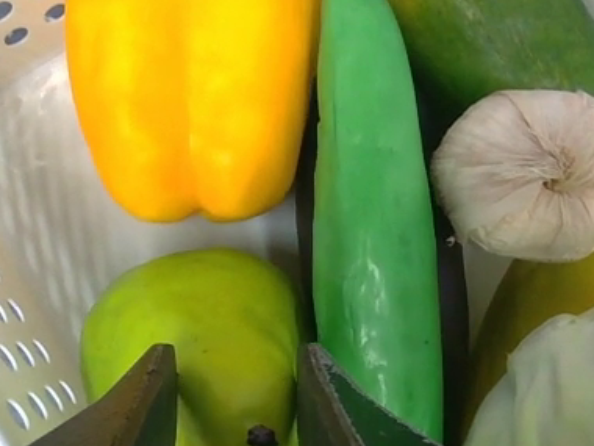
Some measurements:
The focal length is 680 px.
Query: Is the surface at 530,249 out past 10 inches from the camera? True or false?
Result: false
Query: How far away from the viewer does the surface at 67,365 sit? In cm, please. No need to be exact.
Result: roughly 21 centimeters
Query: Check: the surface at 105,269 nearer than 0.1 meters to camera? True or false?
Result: false
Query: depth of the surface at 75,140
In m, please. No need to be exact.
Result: roughly 0.23 meters
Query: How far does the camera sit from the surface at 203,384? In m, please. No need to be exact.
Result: roughly 0.14 meters
